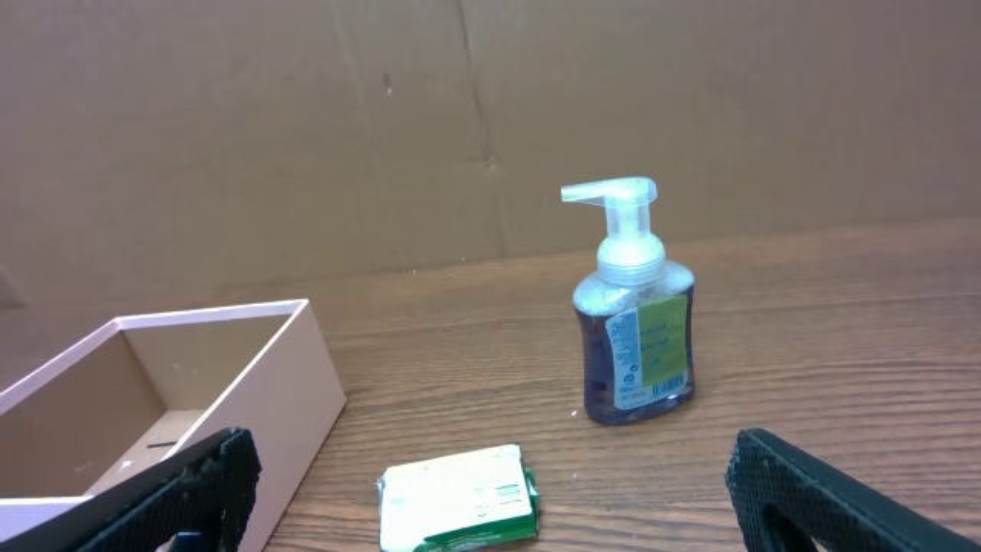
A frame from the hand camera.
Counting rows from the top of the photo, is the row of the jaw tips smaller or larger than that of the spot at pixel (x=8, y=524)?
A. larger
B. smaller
B. smaller
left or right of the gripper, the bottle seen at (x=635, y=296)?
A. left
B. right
B. right
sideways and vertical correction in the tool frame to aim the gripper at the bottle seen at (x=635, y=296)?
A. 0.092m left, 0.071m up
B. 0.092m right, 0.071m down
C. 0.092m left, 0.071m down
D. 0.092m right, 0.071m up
B. 0.092m right, 0.071m down
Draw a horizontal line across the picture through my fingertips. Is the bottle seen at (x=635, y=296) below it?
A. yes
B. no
B. no
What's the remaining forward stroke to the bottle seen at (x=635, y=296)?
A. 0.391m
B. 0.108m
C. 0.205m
C. 0.205m
